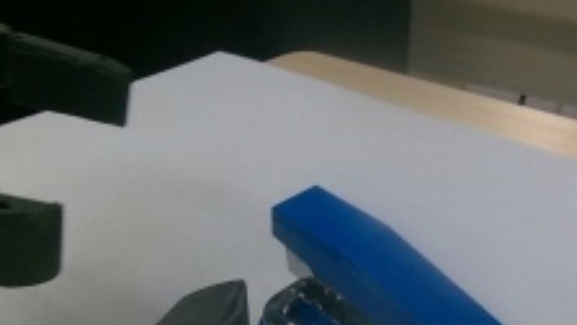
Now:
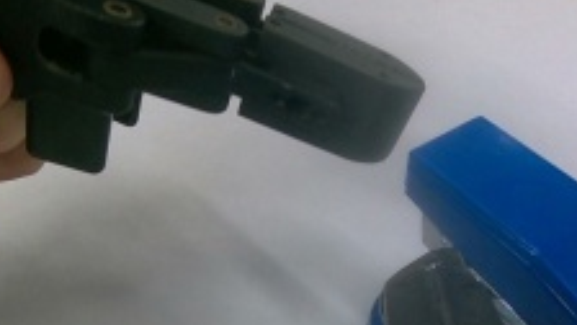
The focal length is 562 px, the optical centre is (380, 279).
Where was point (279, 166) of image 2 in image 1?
[185, 239]
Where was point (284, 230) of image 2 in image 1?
[192, 282]
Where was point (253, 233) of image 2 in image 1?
[168, 285]
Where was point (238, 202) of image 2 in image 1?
[154, 266]
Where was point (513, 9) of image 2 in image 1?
[361, 123]
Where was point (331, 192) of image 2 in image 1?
[226, 253]
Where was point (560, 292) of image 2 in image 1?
[359, 273]
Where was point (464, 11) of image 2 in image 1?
[325, 126]
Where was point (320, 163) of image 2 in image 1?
[218, 235]
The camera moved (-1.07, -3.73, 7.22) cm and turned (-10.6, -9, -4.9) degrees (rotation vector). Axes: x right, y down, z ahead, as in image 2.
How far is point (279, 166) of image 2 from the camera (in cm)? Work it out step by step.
In image 1: (185, 239)
Lens distortion: small
Without the rotation = (185, 239) rotated by (10.6, 9, 4.9) degrees = (283, 123)
Parallax in y = 123 − 166 = -43 px
Pixels from centre = 123 − 279 = -156 px
Depth = (focal length × move down − pixels from centre × move ahead) / parallax = (562 × (-3.73) − (-156) × 7.22) / (-43) = (-2096.26 − (-1126.32)) / (-43) = -969.94 / (-43) = 22.6 cm
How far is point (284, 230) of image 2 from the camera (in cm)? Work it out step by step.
In image 1: (192, 282)
Lens distortion: small
Without the rotation = (192, 282) rotated by (10.6, 9, 4.9) degrees = (288, 167)
Parallax in y = 167 − 230 = -63 px
Pixels from centre = 167 − 279 = -112 px
Depth = (focal length × move down − pixels from centre × move ahead) / parallax = (562 × (-3.73) − (-112) × 7.22) / (-63) = (-2096.26 − (-808.64)) / (-63) = -1287.62 / (-63) = 20.4 cm
